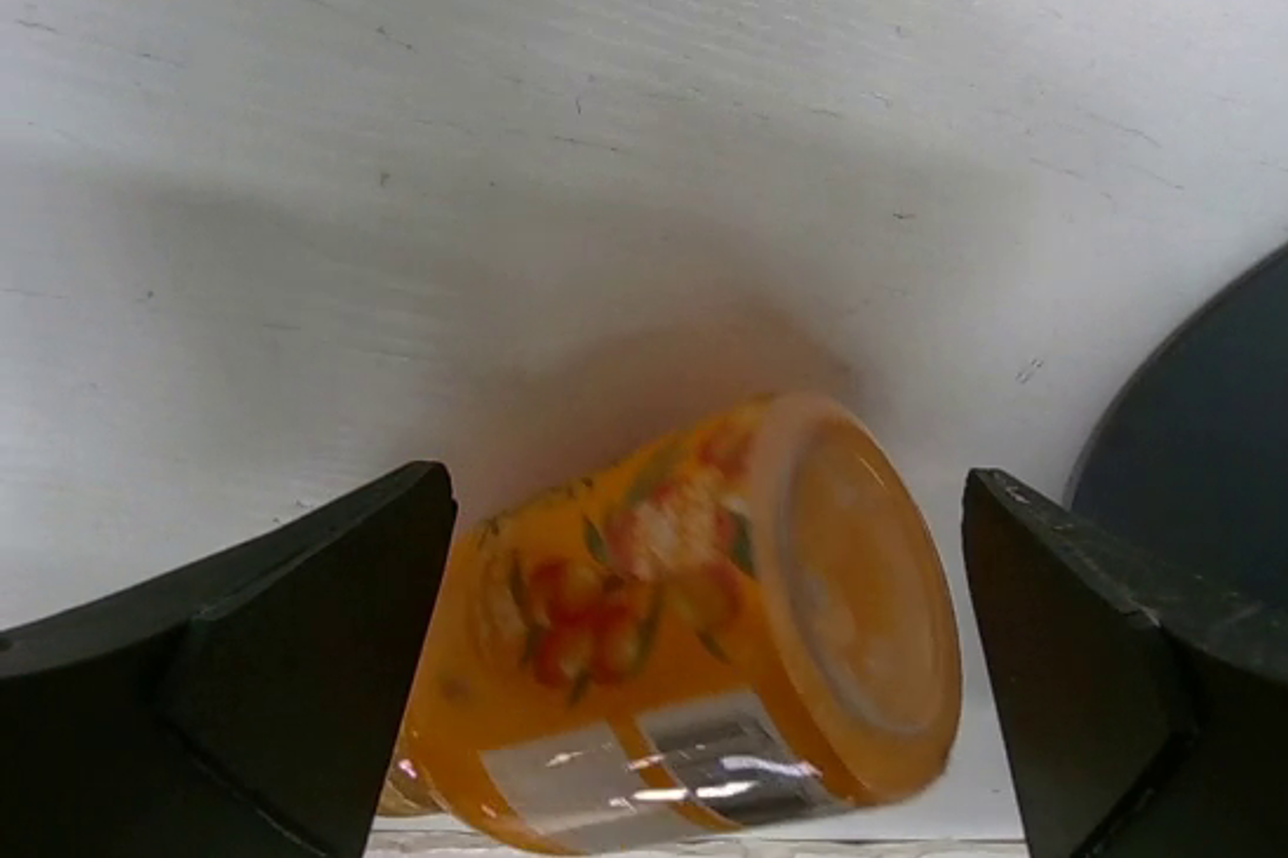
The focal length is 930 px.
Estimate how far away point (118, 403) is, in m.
0.153
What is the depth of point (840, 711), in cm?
12.8
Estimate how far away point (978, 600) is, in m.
0.139
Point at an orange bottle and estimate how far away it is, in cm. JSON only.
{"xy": [696, 642], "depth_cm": 12.5}
